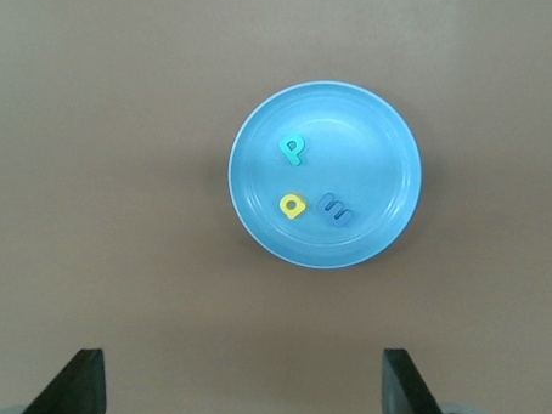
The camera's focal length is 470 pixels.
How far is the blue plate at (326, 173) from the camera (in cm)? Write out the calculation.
Real size ≈ 19.7 cm
Opposite edges: (229, 174), (421, 174)
Size in the image = 421 − 229 = 192 px
Distance = focal length × real size ÷ size in the image = 470 × 19.7 ÷ 192 = 48.2 cm
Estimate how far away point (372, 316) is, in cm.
53.7
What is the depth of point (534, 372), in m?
0.529
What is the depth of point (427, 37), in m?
0.470
